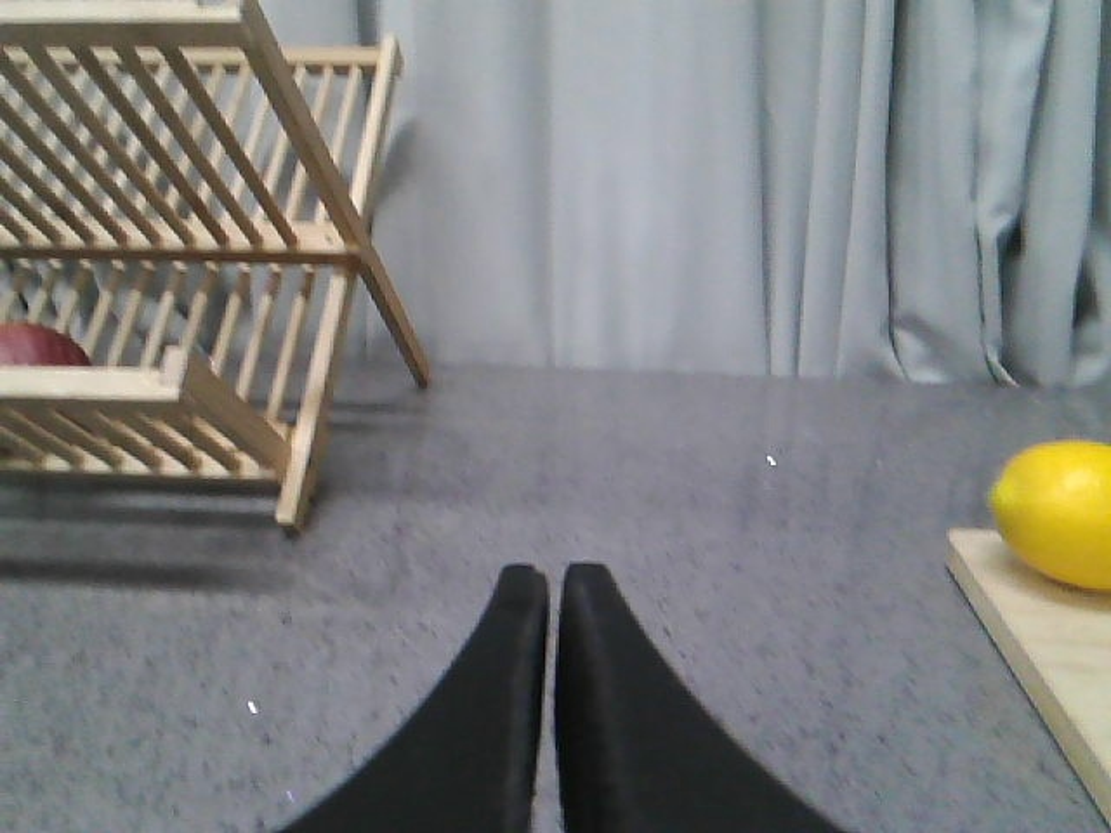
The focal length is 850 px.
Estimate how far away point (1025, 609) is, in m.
0.375
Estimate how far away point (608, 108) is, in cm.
74.9
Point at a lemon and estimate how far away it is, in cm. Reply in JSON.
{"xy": [1051, 493], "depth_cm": 37.2}
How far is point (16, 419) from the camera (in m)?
0.419
